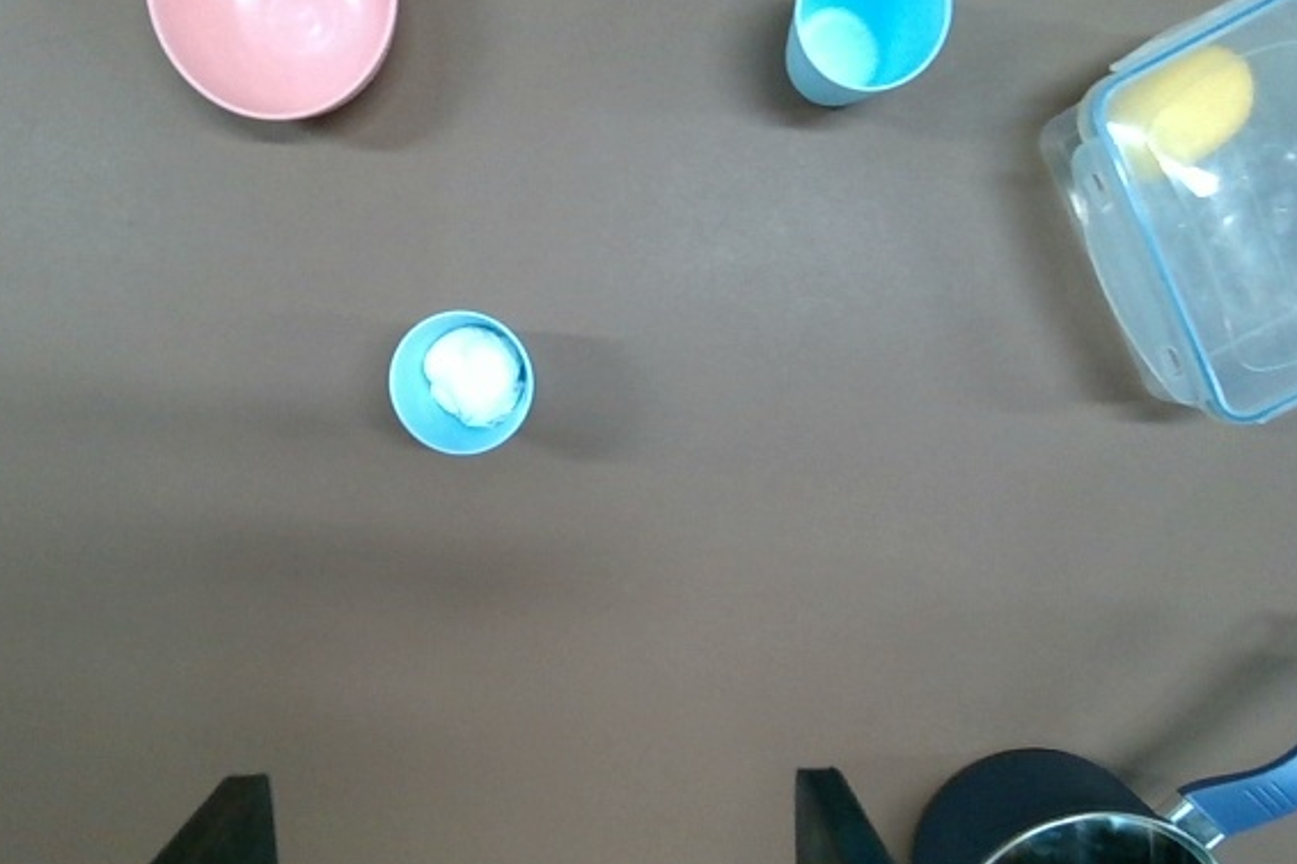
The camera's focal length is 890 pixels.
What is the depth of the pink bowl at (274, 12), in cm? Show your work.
Actual span ≈ 13.0 cm
Opposite edges: (150, 12), (395, 12)
Span in pixels = 395 - 150 = 245 px
Depth = focal length × actual span / span in pixels = 890 × 13.0 / 245 = 47.2 cm
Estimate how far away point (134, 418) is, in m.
0.566
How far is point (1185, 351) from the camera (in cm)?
47.1
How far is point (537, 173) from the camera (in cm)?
53.6
